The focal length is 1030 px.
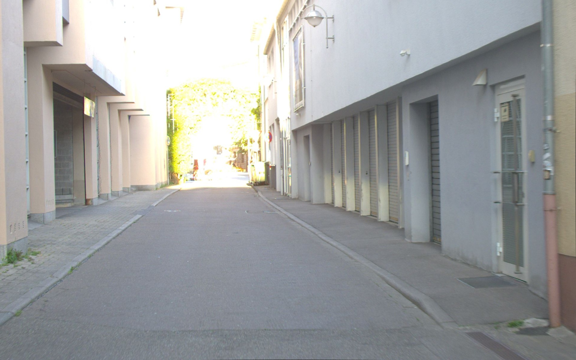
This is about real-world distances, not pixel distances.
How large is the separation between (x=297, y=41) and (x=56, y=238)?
21.7 meters

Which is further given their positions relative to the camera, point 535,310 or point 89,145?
point 89,145

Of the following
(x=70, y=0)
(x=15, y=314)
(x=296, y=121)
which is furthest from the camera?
(x=296, y=121)

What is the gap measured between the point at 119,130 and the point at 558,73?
34793 millimetres

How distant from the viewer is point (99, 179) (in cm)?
3316

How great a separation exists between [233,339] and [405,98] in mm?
12328

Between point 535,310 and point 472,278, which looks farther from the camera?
point 472,278

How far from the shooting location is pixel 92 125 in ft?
109

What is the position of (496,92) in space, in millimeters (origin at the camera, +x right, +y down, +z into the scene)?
(2510, -995, 12281)

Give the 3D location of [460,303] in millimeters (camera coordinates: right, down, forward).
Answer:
(1767, 1278, 10403)

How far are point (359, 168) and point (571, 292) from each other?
19273 millimetres

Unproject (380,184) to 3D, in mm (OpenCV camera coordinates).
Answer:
(2360, 196, 25684)

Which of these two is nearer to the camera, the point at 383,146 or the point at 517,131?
the point at 517,131

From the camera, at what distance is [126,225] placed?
23.6m

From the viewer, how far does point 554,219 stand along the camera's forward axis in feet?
29.8

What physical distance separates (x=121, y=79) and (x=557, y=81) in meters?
22.4

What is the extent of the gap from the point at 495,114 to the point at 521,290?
2.41 metres

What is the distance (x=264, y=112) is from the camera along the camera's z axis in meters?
68.2

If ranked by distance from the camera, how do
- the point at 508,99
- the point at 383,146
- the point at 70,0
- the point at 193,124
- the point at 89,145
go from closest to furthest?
the point at 508,99, the point at 70,0, the point at 383,146, the point at 89,145, the point at 193,124

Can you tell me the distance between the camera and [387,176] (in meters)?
23.0

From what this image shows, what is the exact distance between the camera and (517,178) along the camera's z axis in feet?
39.0

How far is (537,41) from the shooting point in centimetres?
1051

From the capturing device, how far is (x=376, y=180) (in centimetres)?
2574
